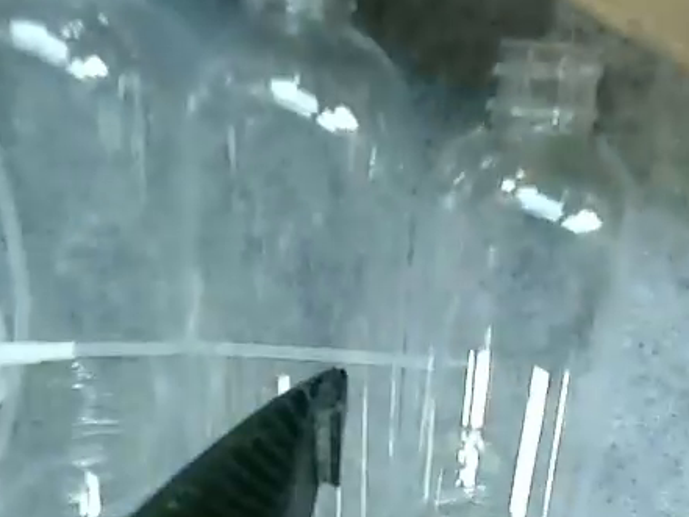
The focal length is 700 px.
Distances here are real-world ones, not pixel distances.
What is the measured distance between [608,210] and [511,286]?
1.04 inches

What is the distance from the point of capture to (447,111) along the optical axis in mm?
143

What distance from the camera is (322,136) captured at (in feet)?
0.487

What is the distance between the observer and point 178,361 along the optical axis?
0.554 ft

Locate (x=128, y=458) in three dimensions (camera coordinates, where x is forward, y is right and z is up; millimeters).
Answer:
(179, -52, -49)

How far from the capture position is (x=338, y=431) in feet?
0.372

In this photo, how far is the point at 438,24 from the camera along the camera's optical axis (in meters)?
0.138

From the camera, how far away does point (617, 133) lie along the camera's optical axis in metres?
0.140

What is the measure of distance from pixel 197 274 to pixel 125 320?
0.021 meters

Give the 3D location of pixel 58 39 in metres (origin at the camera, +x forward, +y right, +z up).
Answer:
(0.149, -0.057, 0.044)

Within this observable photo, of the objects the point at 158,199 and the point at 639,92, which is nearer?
the point at 639,92

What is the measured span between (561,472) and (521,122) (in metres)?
0.085

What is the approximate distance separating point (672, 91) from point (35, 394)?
0.158 metres

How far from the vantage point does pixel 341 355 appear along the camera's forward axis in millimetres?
164

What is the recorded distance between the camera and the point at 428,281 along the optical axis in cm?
15.5

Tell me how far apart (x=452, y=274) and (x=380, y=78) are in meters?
0.045

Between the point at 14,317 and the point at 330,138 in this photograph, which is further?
the point at 14,317

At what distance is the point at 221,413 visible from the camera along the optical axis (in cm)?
17.2

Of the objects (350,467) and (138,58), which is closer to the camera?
(138,58)

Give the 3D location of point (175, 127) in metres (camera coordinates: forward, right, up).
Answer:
(0.152, -0.035, 0.027)

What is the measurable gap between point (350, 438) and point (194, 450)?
0.039 metres
